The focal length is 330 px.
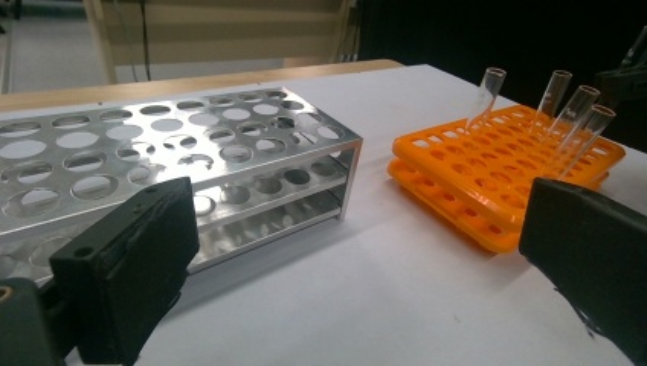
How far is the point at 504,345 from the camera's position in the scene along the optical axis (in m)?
0.197

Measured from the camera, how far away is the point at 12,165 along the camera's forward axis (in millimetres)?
159

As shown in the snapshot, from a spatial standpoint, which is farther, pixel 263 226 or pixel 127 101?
pixel 127 101

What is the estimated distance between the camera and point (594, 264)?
7.3 centimetres

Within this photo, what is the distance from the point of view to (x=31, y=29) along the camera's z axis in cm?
268.2

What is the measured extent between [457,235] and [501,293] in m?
0.056

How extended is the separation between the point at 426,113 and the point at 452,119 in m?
0.037

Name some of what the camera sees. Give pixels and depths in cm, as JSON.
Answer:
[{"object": "metal rack", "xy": [176, 153], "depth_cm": 18.2}, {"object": "orange rack", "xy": [496, 176], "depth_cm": 27.0}]

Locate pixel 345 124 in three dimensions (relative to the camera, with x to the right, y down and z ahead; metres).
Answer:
(0.028, -0.073, 0.412)

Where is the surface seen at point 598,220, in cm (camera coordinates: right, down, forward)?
(6.0, 0.8, 7.2)

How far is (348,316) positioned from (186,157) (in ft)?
0.429

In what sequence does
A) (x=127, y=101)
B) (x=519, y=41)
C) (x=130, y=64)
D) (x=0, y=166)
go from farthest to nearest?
(x=130, y=64), (x=519, y=41), (x=127, y=101), (x=0, y=166)

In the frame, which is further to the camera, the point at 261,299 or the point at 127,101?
the point at 127,101

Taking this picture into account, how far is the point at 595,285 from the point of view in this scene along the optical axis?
0.073 meters

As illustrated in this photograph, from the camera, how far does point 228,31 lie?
5.113 feet

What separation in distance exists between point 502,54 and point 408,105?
0.858m

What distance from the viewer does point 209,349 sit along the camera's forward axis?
171 millimetres

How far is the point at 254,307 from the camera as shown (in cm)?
19.4
